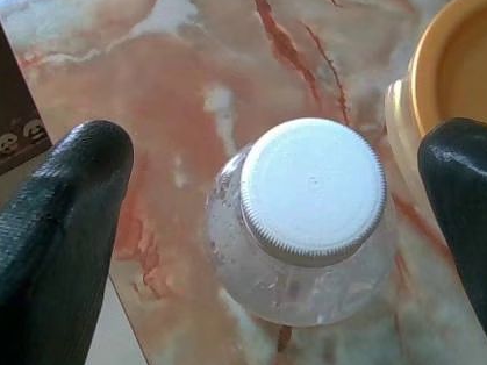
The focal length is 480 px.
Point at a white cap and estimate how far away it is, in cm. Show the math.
Location: (313, 191)
Edge pixels: (313, 119), (313, 265)
Size in the image = 265 - 119 = 146 px
Physical size ≈ 3.0 cm
Depth = focal length × physical size / size in the image = 480 × 3.0 / 146 = 9.9 cm
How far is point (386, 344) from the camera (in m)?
0.198
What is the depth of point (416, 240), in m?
0.216
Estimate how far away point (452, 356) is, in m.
0.195
